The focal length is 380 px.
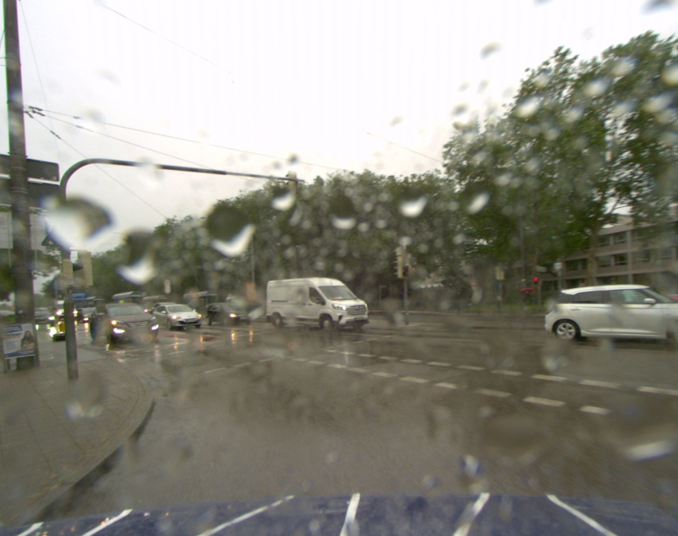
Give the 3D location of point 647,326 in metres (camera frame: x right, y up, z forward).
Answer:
(7.35, -1.38, 8.59)

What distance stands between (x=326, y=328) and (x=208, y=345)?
4.73 m

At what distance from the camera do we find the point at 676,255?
1825 inches

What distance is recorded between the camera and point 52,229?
9118mm

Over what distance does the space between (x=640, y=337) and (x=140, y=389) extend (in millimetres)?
11408

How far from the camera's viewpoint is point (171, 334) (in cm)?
1982

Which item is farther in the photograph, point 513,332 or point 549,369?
point 513,332

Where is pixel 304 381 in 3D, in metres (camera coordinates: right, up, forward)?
(-0.66, -2.31, 7.57)

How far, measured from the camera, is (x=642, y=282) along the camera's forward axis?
50323mm

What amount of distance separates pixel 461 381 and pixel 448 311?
1988cm

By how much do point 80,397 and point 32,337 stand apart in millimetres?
4454

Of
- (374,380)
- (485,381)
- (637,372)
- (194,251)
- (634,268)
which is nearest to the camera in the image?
(485,381)

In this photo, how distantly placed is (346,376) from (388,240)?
44.1 meters

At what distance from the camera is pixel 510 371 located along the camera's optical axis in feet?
24.3

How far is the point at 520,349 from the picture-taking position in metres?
10.0

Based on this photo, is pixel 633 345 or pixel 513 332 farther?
pixel 513 332

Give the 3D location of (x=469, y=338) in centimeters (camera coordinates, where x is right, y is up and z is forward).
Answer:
(446, -240, 1257)

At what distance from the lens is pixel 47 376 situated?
10030 mm

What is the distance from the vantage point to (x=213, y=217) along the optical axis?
261 feet

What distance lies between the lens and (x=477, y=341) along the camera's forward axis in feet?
38.7

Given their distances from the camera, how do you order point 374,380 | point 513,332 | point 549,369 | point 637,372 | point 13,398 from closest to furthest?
1. point 374,380
2. point 13,398
3. point 637,372
4. point 549,369
5. point 513,332

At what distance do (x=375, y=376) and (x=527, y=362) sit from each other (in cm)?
535

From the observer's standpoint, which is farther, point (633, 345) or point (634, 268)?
point (634, 268)
